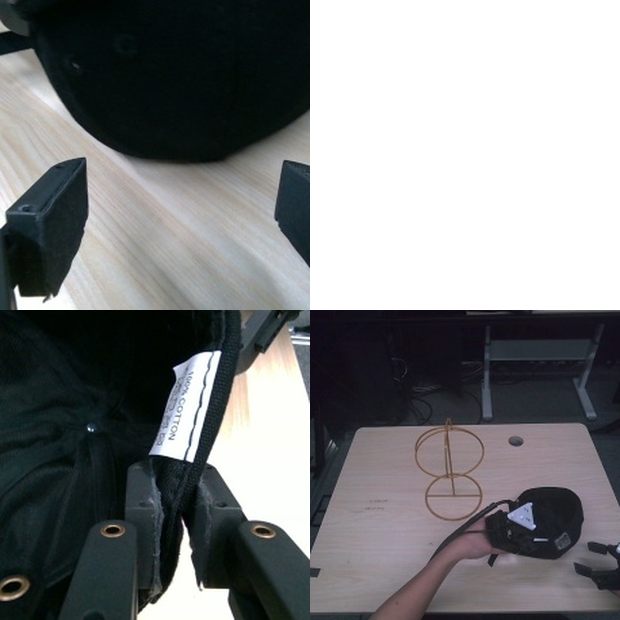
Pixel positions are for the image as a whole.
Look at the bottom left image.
[request] Does the spot at pixel (237, 450) appear closer to the camera than the white label at (187, 405) in this picture?
[reply] no
[request] The spot at pixel (257, 519) nearer to the lens than the spot at pixel (198, 519)?
[reply] no
[request] Does the spot at pixel (209, 345) fall at a range of less than 60 mm from the camera?
[reply] no
[request] Looking at this photo, what's the depth of the spot at pixel (187, 466)? Answer in a sentence.
[reply] The depth is 88 mm.
[request] Along the viewing direction, how far away is the spot at pixel (144, 431)? Tell me briefly.
[reply] 199 mm or so.
